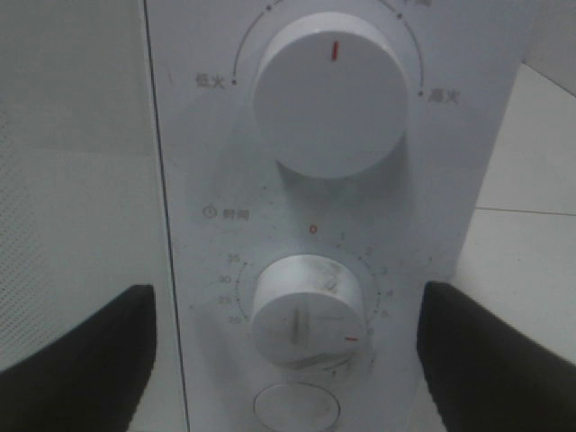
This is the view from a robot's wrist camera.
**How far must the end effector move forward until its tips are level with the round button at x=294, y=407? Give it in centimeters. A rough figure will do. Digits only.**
4

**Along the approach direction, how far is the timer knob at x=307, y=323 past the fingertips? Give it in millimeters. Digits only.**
15

